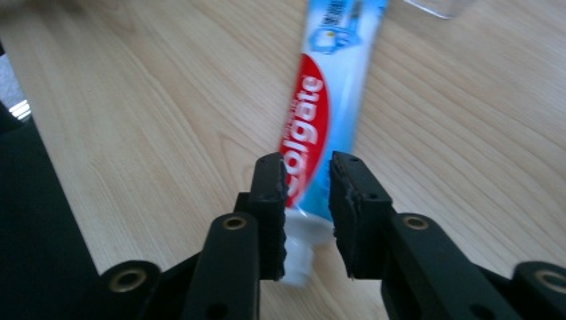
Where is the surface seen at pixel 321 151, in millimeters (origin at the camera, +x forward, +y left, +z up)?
(133, -18, 4)

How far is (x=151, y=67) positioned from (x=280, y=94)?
0.107 metres

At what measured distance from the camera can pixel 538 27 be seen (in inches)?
7.57

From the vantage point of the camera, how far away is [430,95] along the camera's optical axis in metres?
0.180

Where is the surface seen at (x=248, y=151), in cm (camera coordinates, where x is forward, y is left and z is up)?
(18.0, 2.1, 0.5)

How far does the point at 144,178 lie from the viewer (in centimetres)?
18.0

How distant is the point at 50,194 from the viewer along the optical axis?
0.184m

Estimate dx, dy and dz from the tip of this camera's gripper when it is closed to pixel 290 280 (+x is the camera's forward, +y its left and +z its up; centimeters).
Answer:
(0.5, 0.6, -4.3)

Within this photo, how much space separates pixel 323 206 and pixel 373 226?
0.049 meters

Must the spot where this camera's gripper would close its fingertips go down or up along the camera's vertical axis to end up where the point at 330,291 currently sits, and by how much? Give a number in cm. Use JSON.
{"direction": "down", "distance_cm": 5.7}

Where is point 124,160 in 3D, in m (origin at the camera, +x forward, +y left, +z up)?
(0.188, 0.102, -0.001)

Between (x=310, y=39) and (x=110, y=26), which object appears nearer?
(x=310, y=39)

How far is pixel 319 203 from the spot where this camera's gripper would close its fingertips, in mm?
17

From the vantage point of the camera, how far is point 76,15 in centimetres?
26.4

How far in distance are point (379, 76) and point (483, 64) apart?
0.066 meters

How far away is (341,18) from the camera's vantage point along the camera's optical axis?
191mm

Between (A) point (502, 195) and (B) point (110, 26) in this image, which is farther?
(B) point (110, 26)

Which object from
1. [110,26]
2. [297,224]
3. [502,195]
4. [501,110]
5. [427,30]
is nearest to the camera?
[297,224]

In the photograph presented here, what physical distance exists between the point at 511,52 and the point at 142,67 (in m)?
0.260

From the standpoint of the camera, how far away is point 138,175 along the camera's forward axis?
182 mm

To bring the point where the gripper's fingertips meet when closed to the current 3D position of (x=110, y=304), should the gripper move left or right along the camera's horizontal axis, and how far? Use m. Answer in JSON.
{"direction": "left", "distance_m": 0.039}

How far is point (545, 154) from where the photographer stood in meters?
0.156

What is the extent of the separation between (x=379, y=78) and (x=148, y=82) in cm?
16.6

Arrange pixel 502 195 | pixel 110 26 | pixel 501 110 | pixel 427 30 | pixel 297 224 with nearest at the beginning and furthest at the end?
pixel 297 224
pixel 502 195
pixel 501 110
pixel 427 30
pixel 110 26

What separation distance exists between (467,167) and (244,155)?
12.6 cm

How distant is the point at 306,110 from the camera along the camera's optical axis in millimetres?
146
